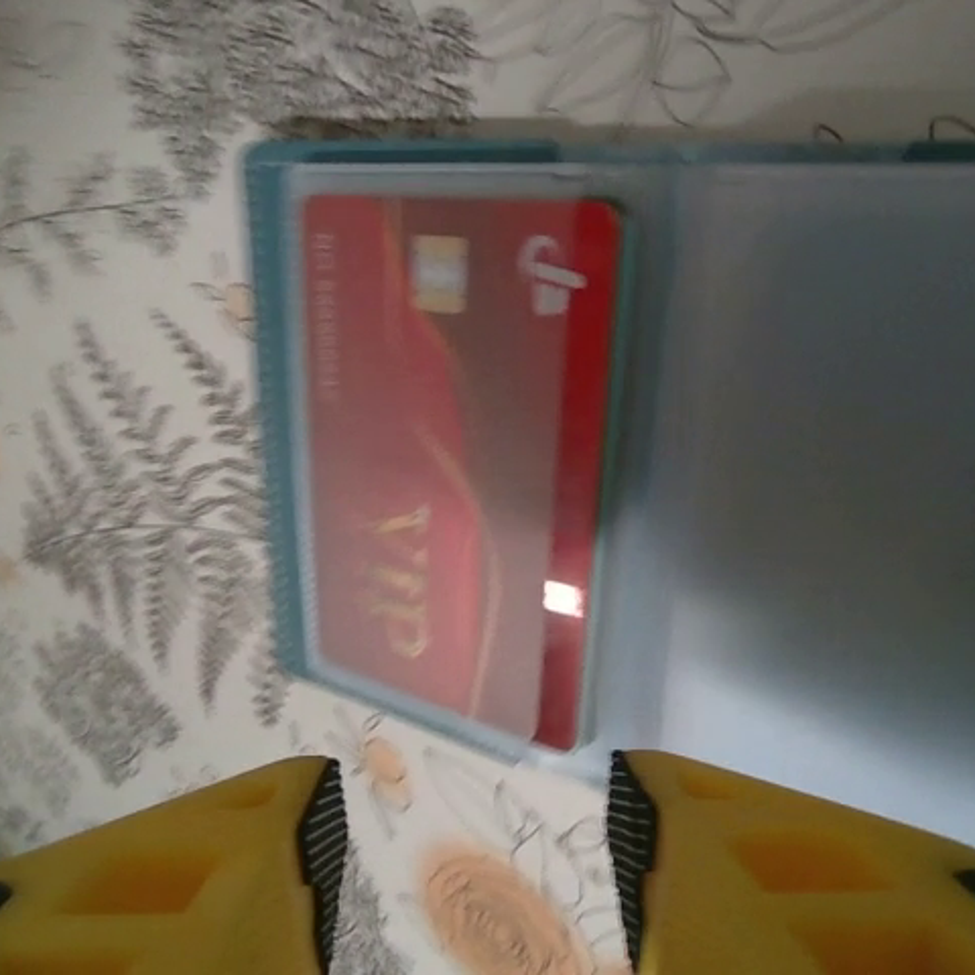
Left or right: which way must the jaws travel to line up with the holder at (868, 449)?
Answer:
right
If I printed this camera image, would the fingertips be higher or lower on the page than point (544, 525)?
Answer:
lower
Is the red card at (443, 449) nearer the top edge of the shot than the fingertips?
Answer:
yes
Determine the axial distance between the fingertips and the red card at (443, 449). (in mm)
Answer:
46 mm
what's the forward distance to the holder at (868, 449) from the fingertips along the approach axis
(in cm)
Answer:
1.4 cm
